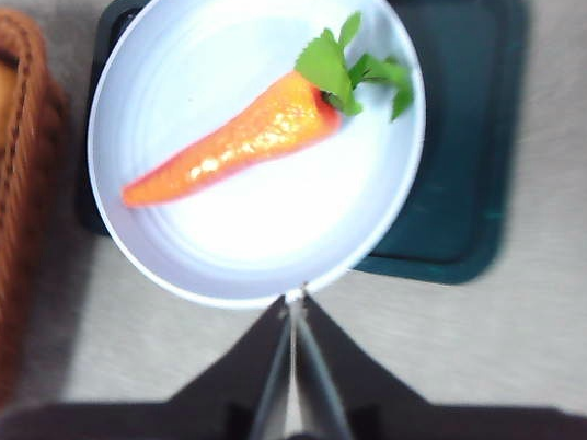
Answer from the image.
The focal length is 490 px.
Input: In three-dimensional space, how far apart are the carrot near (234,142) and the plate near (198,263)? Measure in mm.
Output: The distance is about 76mm.
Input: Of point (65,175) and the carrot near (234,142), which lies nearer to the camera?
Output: Looks like the carrot near (234,142).
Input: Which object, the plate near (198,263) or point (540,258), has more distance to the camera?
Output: The plate near (198,263) is deeper.
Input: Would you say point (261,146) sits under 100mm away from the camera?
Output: No
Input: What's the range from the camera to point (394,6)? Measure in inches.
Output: Approximately 10.8in.
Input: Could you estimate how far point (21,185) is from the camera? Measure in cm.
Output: The depth is 27.9cm.
